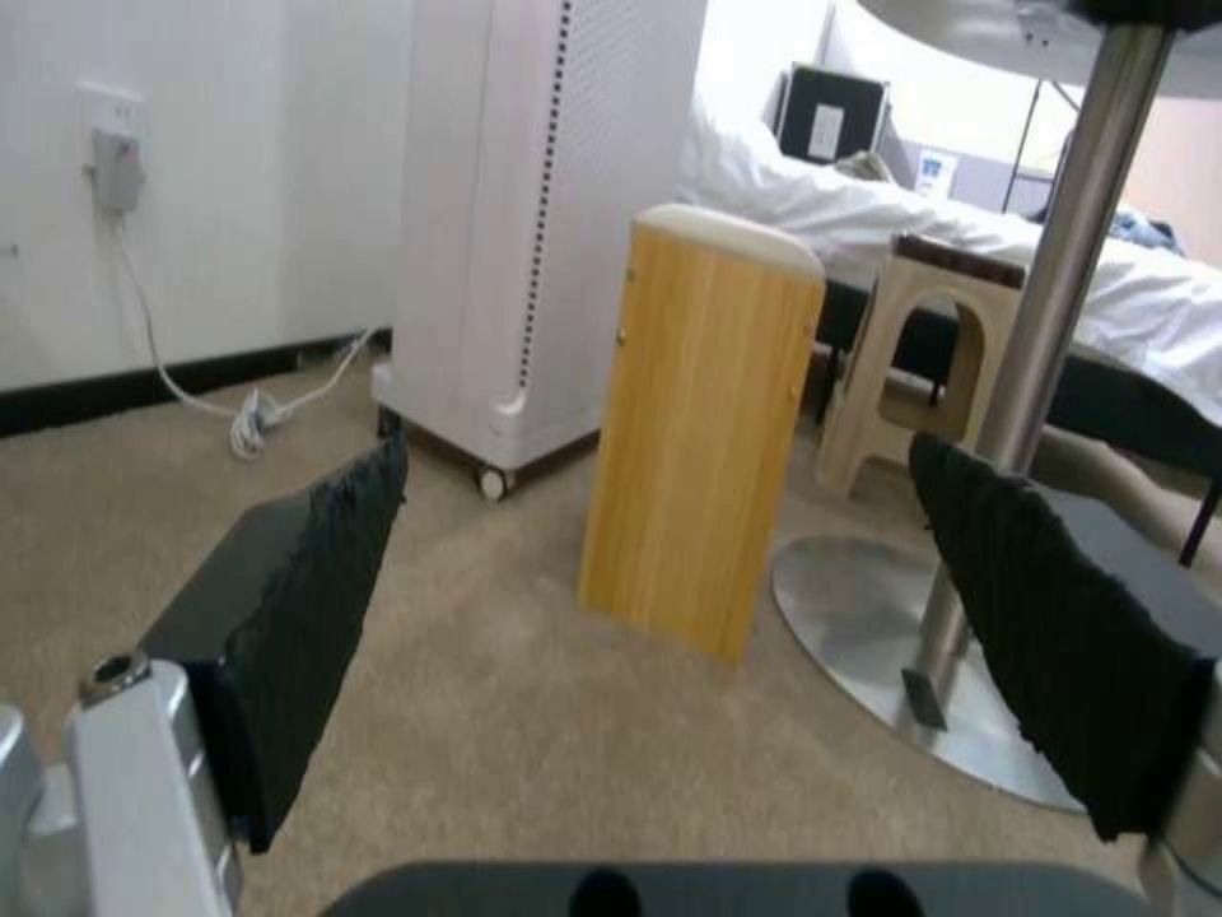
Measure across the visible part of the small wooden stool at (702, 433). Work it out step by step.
Actual span: about 23.9 cm
Endpoints: (604, 413), (791, 451)
Apparent span = sqrt((791 - 604)^2 + (451 - 413)^2) = 191 px
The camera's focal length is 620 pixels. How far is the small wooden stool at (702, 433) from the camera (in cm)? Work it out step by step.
Distance = focal length * actual span / apparent span = 620 * 23.9 / 191 = 77.6 cm
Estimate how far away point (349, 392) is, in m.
1.27
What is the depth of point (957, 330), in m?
1.57
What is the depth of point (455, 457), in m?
1.15
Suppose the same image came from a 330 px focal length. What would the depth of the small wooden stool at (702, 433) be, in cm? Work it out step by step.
Distance = focal length * actual span / apparent span = 330 * 23.9 / 191 = 41.3 cm
